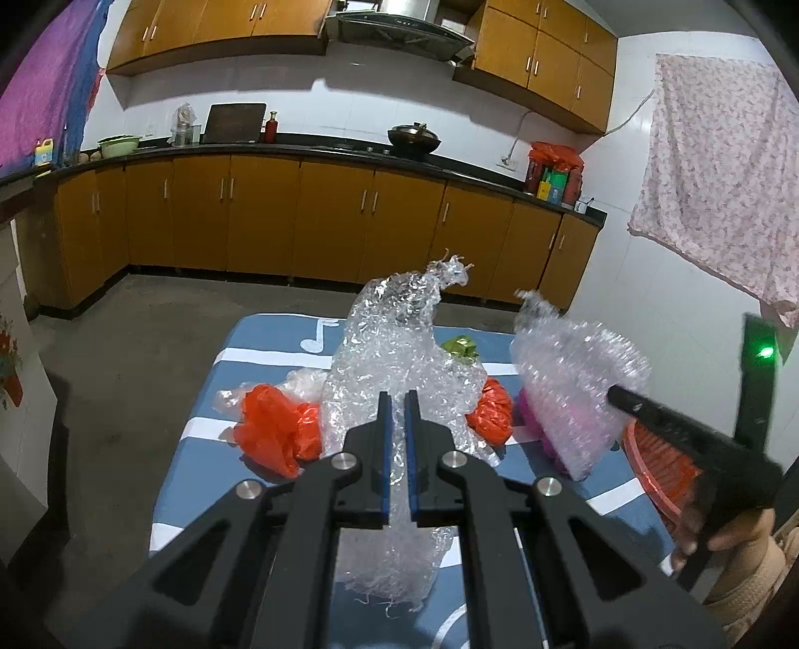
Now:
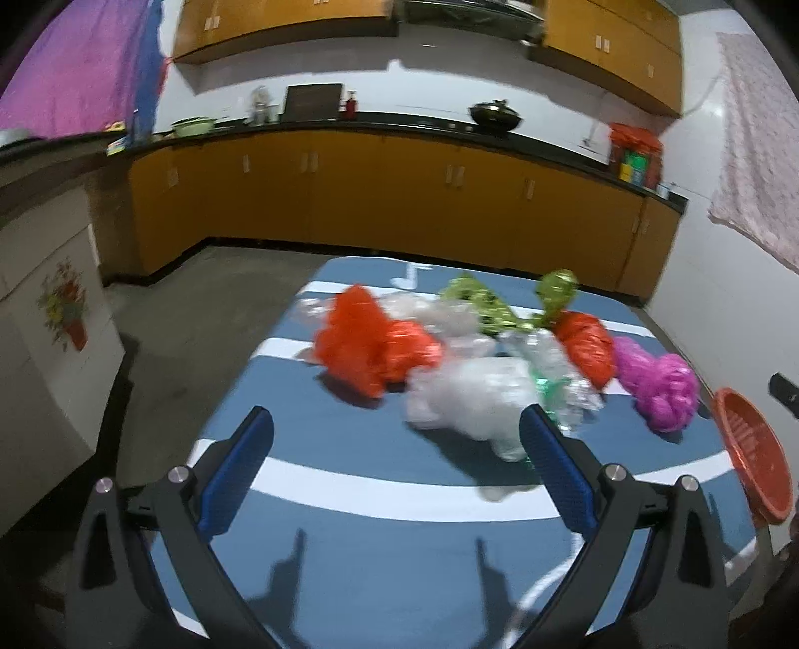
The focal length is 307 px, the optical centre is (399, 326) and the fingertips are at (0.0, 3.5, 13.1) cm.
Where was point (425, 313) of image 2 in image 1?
[330, 389]
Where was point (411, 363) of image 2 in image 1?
[320, 445]
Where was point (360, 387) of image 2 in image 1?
[279, 470]
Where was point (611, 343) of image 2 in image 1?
[510, 401]
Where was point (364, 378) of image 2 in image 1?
[281, 463]
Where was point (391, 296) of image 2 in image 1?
[300, 377]
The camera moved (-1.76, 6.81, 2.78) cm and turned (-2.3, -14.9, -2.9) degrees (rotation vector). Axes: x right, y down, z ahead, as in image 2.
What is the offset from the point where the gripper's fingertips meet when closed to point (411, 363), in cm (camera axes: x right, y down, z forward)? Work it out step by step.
Same point in image 1: (320, 445)
Lens distortion: too large to triangulate
Depth by eye ≈ 25.4 cm
Right of the camera = (x − centre x) × depth / focal length = (411 − 399) × 25.4 / 307 = 1.0 cm
Down from the camera = (y − centre y) × depth / focal length = (363 − 326) × 25.4 / 307 = 3.1 cm
Offset = (right, down, depth) − fingertips = (1.0, 3.1, 25.4) − (0.0, 3.5, 13.1) = (1.0, -0.4, 12.3) cm
Would closing now pinch that exact spot? no
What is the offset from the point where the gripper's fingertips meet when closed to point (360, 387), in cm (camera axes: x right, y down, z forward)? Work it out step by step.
Same point in image 1: (279, 470)
Lens distortion: too large to triangulate
Depth by eye ≈ 23.9 cm
Right of the camera ≈ -3.1 cm
Down from the camera ≈ 4.9 cm
Offset = (right, down, depth) − fingertips = (-3.1, 4.9, 23.9) − (0.0, 3.5, 13.1) = (-3.1, 1.4, 10.8) cm
Would closing now pinch that exact spot? no
